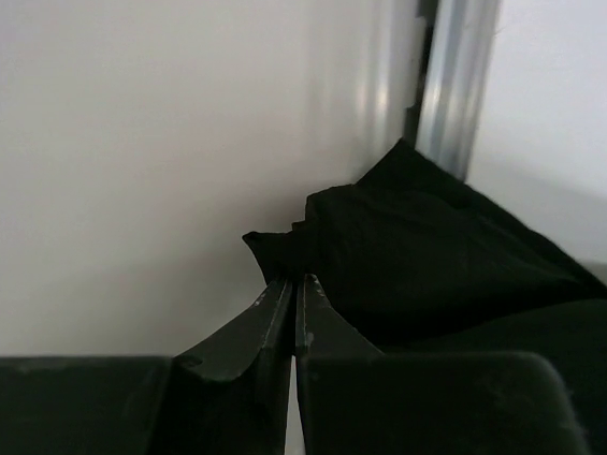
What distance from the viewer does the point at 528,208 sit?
10.56 inches

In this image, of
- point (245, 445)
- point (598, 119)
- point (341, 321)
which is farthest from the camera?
point (598, 119)

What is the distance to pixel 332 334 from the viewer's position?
0.088 m

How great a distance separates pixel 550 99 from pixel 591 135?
0.032 metres

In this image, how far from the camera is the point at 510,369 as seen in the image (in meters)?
0.032

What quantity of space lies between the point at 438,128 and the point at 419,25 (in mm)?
77

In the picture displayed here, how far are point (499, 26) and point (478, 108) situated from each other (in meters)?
0.050

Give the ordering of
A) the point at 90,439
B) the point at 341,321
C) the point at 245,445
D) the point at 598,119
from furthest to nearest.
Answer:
the point at 598,119 → the point at 341,321 → the point at 245,445 → the point at 90,439

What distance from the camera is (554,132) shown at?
0.254 metres

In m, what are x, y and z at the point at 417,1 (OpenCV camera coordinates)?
(0.081, -0.160, 0.297)

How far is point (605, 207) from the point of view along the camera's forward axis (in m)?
0.246

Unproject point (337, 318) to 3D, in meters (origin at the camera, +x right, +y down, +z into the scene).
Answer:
(0.008, 0.022, 0.099)

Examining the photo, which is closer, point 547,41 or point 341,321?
point 341,321

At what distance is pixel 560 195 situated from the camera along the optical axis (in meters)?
0.258

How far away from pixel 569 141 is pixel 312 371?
278mm

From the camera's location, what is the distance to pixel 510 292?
0.236m

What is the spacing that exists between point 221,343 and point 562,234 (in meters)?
0.253

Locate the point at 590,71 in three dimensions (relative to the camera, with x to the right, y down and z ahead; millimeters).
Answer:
(166, -90, 240)

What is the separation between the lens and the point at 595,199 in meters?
0.248

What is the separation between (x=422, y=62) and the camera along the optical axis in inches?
12.24

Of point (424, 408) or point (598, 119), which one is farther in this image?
point (598, 119)

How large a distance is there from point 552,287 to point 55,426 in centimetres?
26.4

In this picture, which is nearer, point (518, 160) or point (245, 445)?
point (245, 445)
